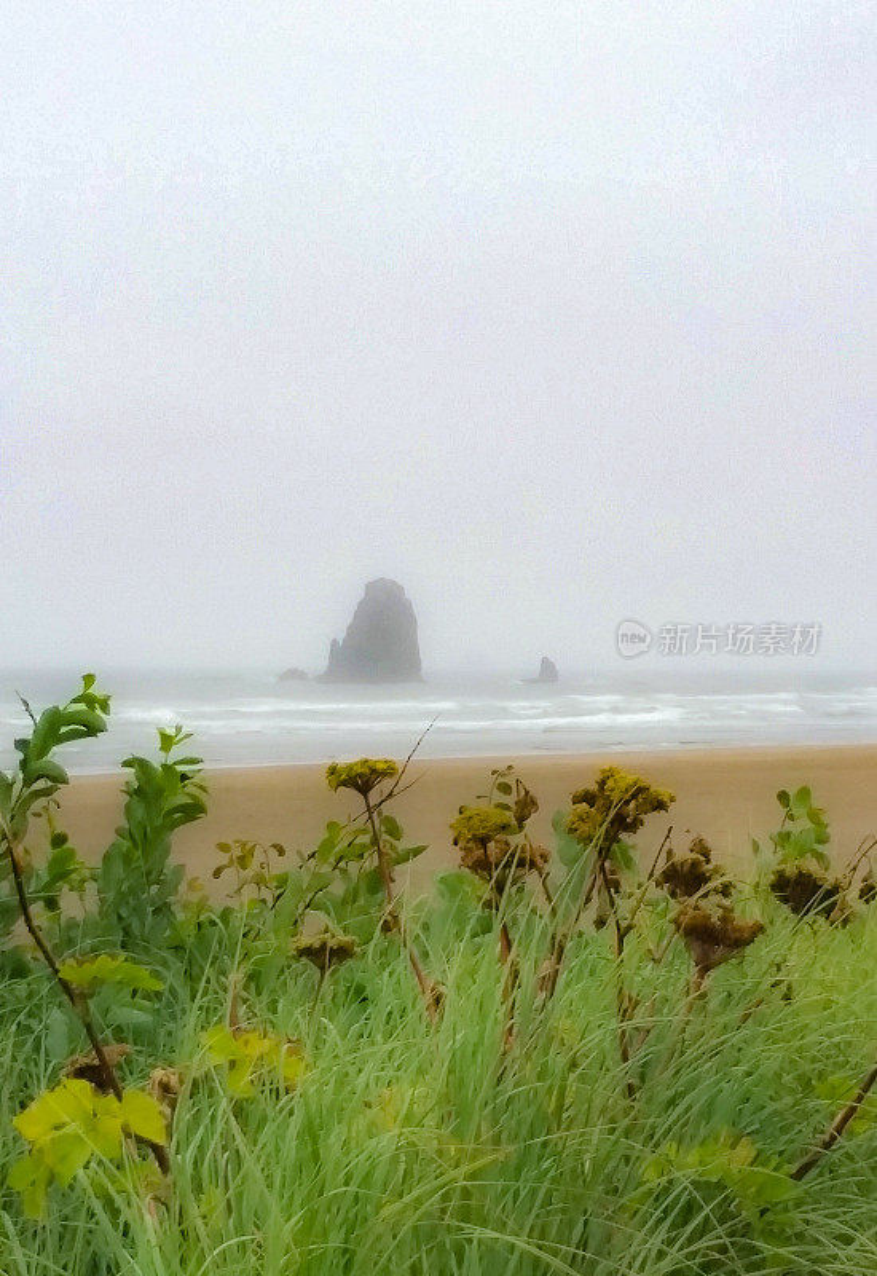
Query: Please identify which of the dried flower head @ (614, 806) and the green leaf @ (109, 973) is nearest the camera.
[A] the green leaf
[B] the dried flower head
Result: [A]
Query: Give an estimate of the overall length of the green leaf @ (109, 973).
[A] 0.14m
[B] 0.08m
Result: [B]
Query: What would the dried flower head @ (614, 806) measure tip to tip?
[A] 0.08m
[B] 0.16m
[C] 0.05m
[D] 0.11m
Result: [D]
